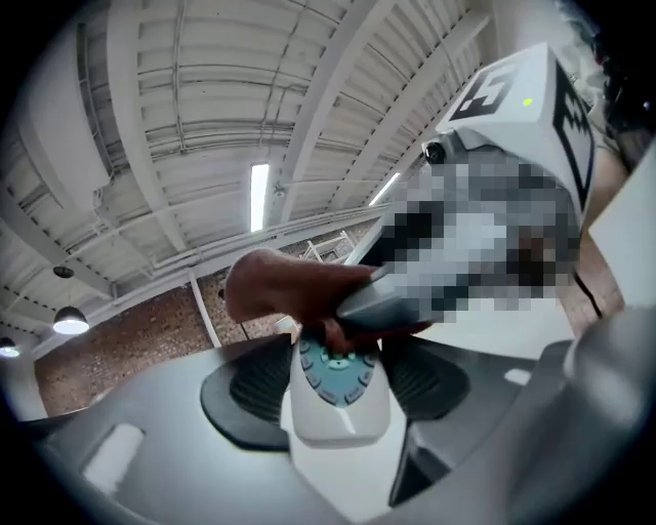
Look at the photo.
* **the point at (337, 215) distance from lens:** 3924 mm
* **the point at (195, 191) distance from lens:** 1605 mm
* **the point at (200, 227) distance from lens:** 2131 mm
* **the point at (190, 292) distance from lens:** 2171 mm
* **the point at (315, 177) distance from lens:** 2802 mm
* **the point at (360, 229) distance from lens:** 4609 mm
